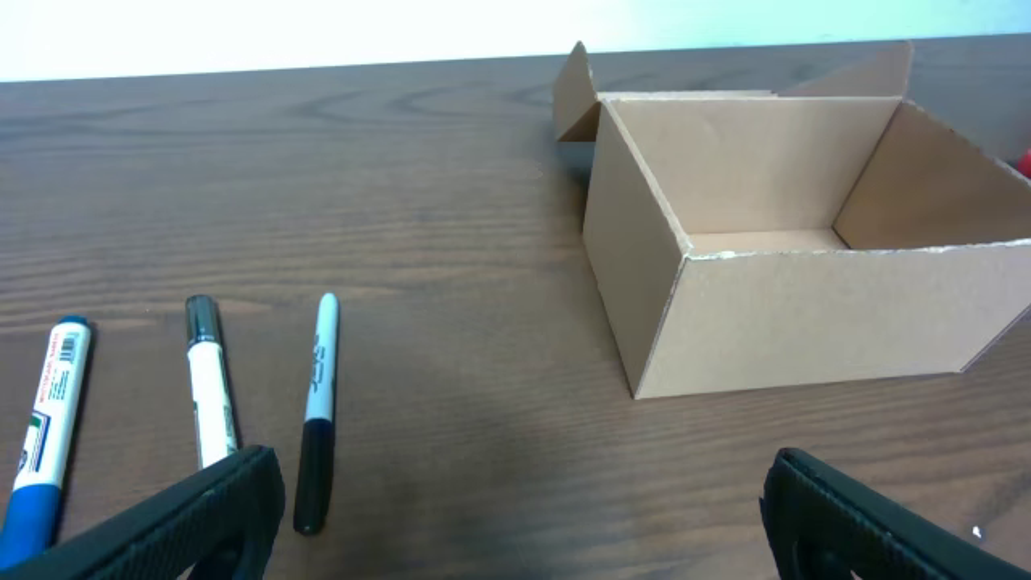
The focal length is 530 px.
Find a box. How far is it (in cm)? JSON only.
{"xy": [807, 226], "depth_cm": 38.3}
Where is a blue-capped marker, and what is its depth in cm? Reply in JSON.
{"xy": [37, 461], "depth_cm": 21.8}
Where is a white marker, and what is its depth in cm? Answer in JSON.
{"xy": [213, 408], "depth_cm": 23.9}
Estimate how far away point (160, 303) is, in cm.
30.3
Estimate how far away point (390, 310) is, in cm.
30.8
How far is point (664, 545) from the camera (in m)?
0.22
